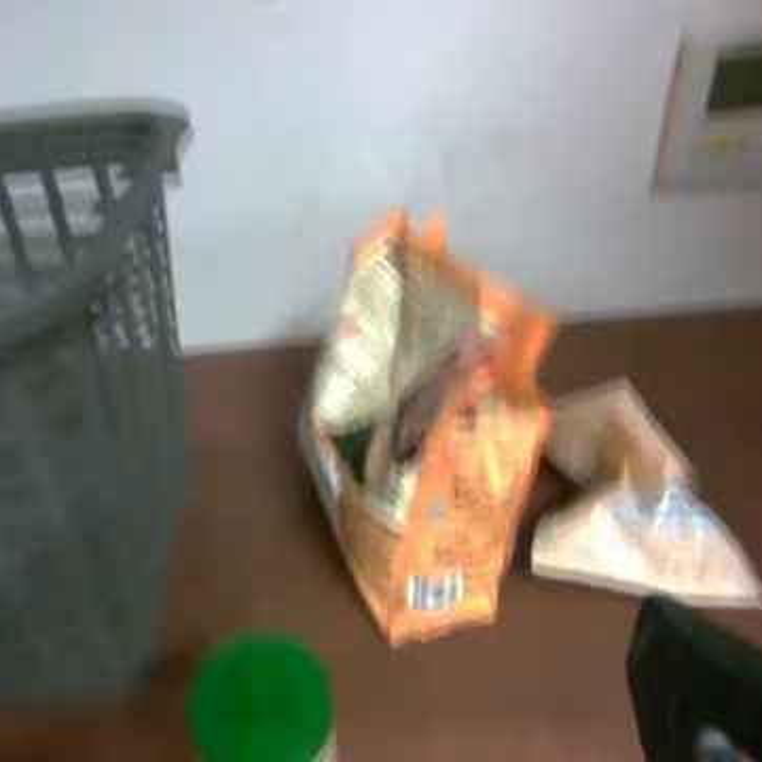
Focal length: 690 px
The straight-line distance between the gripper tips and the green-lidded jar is 24.2 cm.
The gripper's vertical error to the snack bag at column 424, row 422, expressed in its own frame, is 10.6 cm down.
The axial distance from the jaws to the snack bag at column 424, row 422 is 26.0 cm.
